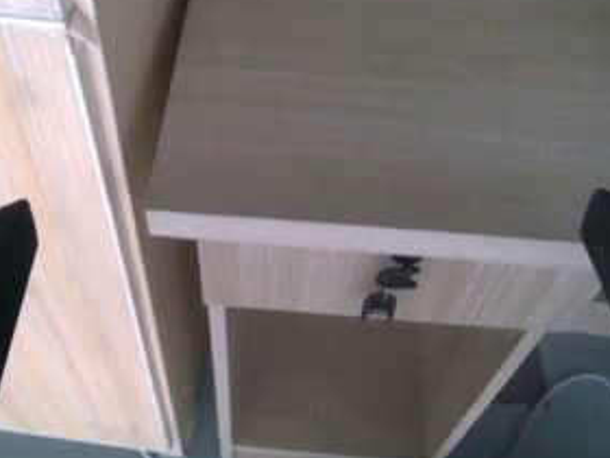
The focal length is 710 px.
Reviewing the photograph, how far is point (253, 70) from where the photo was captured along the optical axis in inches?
20.64

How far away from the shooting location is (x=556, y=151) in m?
0.504

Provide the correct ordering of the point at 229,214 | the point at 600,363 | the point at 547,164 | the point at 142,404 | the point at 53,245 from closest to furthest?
the point at 229,214
the point at 547,164
the point at 53,245
the point at 142,404
the point at 600,363

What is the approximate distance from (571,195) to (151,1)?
0.310 m

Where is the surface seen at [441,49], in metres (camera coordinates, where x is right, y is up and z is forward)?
(0.098, 0.131, 0.554)

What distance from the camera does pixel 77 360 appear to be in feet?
2.437

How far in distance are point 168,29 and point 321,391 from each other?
1.941 feet

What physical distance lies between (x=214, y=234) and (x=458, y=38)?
24.8 centimetres

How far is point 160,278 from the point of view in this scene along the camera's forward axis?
0.654 metres

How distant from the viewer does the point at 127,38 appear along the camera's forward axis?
1.524 feet

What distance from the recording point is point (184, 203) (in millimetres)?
449

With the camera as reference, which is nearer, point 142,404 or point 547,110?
point 547,110

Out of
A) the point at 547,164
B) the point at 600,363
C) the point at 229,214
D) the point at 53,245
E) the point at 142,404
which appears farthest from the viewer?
the point at 600,363

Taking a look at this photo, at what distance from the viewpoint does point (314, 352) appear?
1.037 metres

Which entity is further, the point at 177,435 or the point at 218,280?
the point at 177,435

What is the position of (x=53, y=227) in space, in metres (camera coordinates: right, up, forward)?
(-0.192, 0.000, 0.538)

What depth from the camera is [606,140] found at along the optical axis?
0.514 meters

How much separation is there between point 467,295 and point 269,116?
0.192 m

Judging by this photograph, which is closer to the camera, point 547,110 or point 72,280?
point 547,110

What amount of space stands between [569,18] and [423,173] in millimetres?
209

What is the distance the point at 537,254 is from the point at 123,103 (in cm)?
27.8

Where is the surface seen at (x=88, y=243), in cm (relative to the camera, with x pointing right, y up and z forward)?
(-16.9, -1.2, 55.2)

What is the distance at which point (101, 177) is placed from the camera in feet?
1.590
